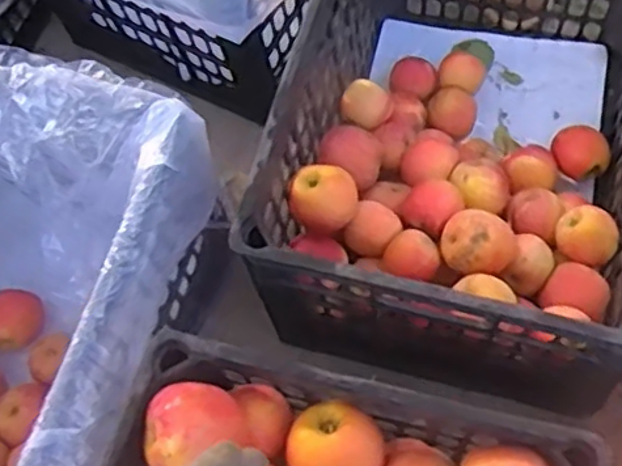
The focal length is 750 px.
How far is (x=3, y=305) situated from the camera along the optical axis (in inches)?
33.74

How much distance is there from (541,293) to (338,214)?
8.36 inches

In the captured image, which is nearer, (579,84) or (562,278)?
(562,278)

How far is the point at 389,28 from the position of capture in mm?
1005

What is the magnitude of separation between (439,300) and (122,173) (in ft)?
1.23

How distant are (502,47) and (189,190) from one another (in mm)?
497

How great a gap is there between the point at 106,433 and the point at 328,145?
36.9 cm

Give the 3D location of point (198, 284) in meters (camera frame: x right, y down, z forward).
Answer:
(-0.128, 0.058, 0.870)

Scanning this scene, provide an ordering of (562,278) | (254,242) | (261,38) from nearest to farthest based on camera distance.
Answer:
(254,242)
(562,278)
(261,38)

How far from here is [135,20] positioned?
93.6 cm

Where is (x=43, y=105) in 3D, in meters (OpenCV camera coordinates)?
(-0.247, -0.119, 0.696)

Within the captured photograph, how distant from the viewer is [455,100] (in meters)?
0.90

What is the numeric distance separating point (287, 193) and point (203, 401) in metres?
0.23

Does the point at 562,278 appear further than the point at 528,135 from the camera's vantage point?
No

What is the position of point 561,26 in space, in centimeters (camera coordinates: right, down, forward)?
(32.5, -26.8, 95.4)

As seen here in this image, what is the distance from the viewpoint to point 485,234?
2.292ft

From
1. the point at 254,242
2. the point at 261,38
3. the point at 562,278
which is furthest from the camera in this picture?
the point at 261,38

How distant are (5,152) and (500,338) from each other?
490mm

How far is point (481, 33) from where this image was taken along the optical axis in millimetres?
998

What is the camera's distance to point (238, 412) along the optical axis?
58.4 cm

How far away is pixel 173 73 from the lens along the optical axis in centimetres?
102.7

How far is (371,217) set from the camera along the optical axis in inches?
29.32

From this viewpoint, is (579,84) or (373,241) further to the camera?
(579,84)
